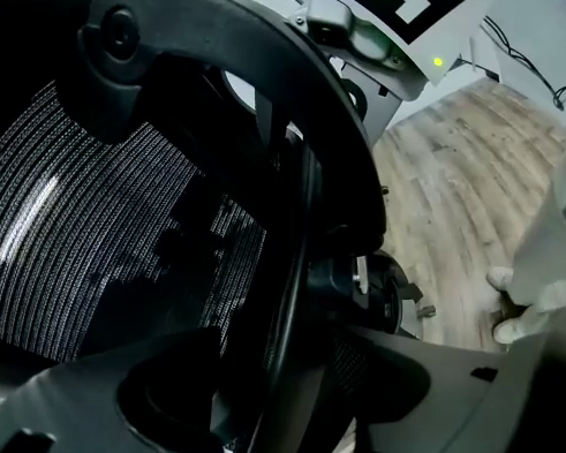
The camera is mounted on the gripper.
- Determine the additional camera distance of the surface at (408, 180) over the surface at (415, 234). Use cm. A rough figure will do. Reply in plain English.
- Just about 21 centimetres.
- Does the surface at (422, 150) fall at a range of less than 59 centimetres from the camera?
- No.
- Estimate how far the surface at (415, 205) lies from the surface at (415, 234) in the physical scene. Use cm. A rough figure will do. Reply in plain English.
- Around 22 centimetres.
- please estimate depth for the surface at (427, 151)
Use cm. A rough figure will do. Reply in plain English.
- The camera is 112 centimetres from the surface at (427, 151).
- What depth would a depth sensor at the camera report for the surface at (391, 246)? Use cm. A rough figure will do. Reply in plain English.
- The camera is 104 centimetres from the surface at (391, 246).
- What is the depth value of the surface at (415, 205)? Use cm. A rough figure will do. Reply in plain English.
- I'd estimate 103 centimetres.
